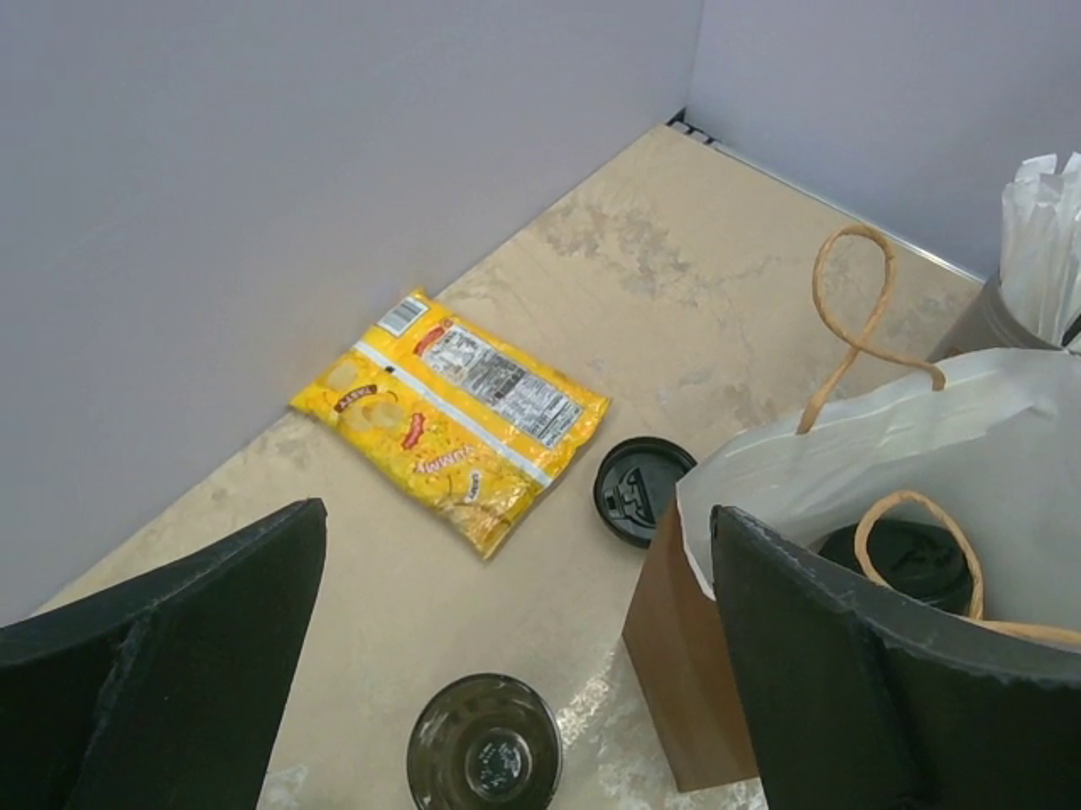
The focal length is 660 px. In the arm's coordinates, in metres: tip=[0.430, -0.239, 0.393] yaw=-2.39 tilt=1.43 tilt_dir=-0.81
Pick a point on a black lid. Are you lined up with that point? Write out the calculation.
Black lid: at (918, 557)
Going straight down, the gripper lands at: (565, 743)
Error right in the picture ≈ 0.215 m
Error up in the picture ≈ 0.081 m
Picture right, in the arm's axes = (cos(yaw), sin(yaw)) = (cos(-2.39), sin(-2.39)) = (-0.731, -0.683)
Picture up, in the arm's axes = (-sin(yaw), cos(yaw)) = (0.683, -0.731)
Move = error right × picture right + error up × picture up = 0.215 × (-0.731, -0.683) + 0.081 × (0.683, -0.731) = (-0.102, -0.206) m
Goal = tip + move = (0.430, -0.239) + (-0.102, -0.206) = (0.328, -0.445) m
Length of the move = √((-0.102)² + (-0.206)²) = 0.230 m
Lined up (within 0.02 m)? 0.230 ≥ 0.02, so no
